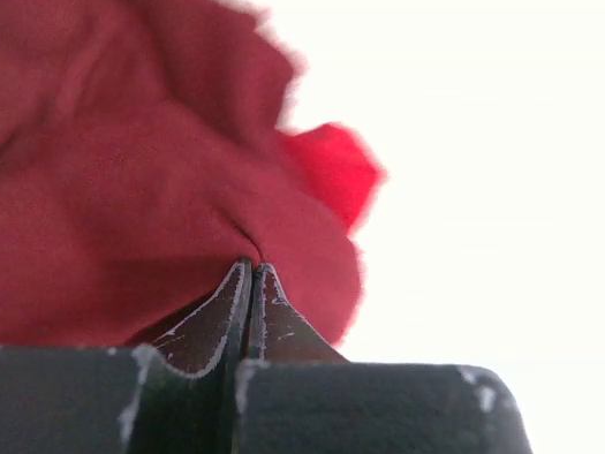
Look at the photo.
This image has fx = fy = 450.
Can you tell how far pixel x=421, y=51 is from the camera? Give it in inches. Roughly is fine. Approximately 14 inches.
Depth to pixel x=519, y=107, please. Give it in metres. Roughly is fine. Approximately 0.44 metres.
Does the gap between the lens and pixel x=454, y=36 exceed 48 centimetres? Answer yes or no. No.
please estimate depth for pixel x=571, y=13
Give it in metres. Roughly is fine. Approximately 0.43 metres.
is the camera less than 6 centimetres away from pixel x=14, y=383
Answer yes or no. Yes.
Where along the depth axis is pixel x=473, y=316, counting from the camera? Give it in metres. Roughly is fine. Approximately 0.47 metres.
